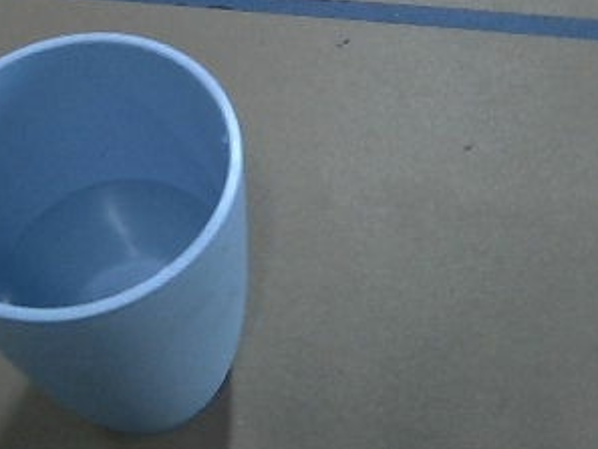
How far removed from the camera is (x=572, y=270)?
0.30 m

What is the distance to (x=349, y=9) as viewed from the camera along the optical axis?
365mm

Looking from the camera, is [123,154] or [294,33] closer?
[123,154]

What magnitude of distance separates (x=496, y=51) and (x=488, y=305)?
10.3 centimetres

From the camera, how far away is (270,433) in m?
0.28

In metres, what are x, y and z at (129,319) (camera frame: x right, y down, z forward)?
(-0.035, 0.020, 0.192)

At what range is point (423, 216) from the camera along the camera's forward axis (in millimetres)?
316

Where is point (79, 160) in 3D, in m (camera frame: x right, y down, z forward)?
(-0.062, -0.018, 0.260)

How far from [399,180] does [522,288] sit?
53mm

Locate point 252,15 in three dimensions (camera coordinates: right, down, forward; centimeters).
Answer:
(-1.8, -8.3, 36.6)

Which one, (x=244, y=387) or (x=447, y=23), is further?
(x=447, y=23)

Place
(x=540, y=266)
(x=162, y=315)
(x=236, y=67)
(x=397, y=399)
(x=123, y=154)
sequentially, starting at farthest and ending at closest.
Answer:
(x=236, y=67), (x=540, y=266), (x=397, y=399), (x=123, y=154), (x=162, y=315)

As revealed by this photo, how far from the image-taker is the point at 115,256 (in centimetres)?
29.1

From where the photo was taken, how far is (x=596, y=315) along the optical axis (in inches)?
11.65

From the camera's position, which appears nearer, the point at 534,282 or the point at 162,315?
the point at 162,315

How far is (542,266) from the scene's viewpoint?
1.000ft

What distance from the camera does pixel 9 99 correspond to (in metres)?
0.23

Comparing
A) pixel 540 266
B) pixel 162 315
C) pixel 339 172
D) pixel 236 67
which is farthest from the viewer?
pixel 236 67

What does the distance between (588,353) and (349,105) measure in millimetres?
115

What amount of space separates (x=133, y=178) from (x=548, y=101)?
154mm

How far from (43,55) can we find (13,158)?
35mm

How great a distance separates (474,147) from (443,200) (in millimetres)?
24

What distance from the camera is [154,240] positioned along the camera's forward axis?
0.944 ft
